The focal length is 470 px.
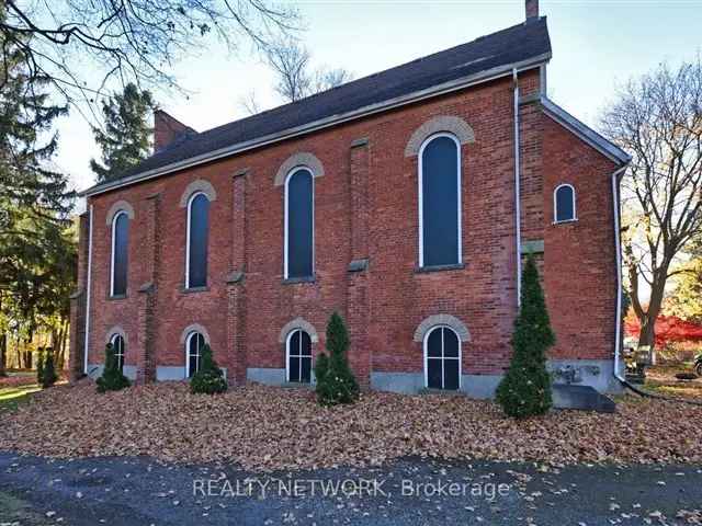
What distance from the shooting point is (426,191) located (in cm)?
1184

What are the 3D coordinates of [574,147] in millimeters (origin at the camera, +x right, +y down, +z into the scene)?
(6455, -3346, 13570)

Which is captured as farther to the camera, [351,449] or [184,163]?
[184,163]

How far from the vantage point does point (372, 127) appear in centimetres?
1268

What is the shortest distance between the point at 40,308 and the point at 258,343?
54.9 feet

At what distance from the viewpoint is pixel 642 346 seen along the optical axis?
826 inches

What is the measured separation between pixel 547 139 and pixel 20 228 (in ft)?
76.1

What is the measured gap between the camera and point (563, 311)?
13375 millimetres

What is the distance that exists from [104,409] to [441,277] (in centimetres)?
929

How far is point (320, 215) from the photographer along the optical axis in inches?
524

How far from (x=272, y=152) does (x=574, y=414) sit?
10.8m

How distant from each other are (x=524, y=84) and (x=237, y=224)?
901cm

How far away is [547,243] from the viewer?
45.1ft

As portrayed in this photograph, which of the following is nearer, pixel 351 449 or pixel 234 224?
pixel 351 449

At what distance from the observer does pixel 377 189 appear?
12.4m

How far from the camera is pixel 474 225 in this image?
11000 mm

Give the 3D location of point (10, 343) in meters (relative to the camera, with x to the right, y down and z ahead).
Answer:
(-22.49, 5.32, 30.98)

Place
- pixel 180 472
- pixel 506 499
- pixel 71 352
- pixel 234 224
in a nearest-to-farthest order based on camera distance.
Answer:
pixel 506 499 < pixel 180 472 < pixel 234 224 < pixel 71 352

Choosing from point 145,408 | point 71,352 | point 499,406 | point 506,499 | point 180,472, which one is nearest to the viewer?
point 506,499

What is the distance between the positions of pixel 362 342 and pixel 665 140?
63.0 feet

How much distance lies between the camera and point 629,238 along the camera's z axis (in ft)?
80.0

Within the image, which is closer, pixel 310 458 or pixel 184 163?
pixel 310 458

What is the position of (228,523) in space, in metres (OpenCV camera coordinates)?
(-1.37, 2.92, 5.25)
